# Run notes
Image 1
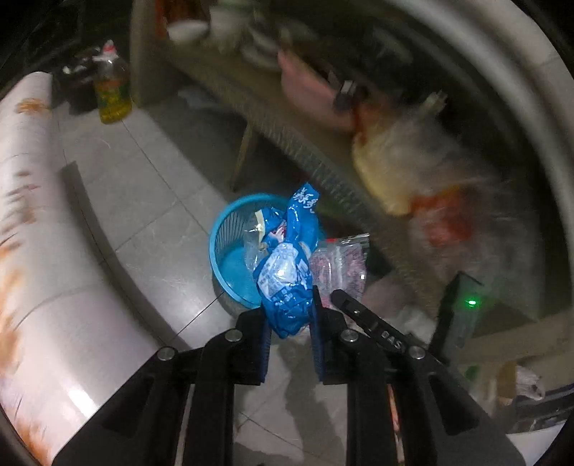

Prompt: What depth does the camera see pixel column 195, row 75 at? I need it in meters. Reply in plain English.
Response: 0.417 metres, roughly.

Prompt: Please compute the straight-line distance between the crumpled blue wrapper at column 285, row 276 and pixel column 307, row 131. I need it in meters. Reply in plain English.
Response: They're about 0.366 metres apart.

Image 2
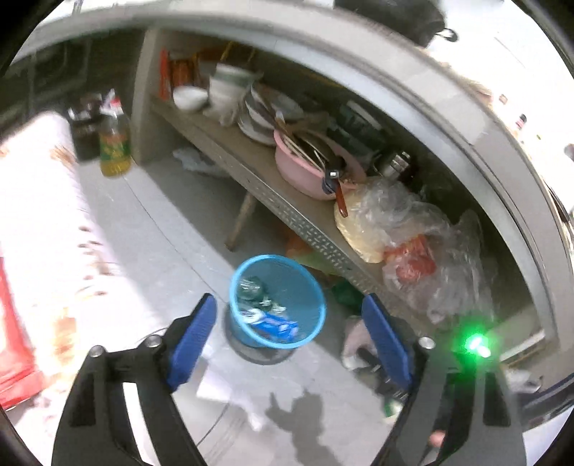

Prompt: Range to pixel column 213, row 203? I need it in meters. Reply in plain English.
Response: Roughly 0.894 metres.

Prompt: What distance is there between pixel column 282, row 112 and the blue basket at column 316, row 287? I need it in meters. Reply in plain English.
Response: I get 0.502 metres.

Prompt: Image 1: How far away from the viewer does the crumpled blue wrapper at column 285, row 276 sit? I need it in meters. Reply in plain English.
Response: Close to 0.100 metres.

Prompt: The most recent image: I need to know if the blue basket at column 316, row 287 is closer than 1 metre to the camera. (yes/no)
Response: Yes

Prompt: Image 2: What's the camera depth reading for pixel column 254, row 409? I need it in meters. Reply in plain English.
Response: 0.503 metres, roughly.

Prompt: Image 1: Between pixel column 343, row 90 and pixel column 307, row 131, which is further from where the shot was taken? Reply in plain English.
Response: Pixel column 307, row 131 sits farther back.

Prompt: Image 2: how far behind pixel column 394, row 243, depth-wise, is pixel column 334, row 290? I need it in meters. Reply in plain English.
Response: Roughly 0.424 metres.

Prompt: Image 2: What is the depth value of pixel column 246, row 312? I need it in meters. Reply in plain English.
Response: Maybe 0.537 metres.

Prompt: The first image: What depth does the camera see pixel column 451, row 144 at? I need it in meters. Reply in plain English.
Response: It's 0.300 metres away.

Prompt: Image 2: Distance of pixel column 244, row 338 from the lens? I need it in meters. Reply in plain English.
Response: Its depth is about 0.581 metres.

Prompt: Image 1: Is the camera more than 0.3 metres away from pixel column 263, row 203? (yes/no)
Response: Yes

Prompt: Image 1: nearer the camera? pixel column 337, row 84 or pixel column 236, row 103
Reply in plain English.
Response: Pixel column 337, row 84 is the nearer one.

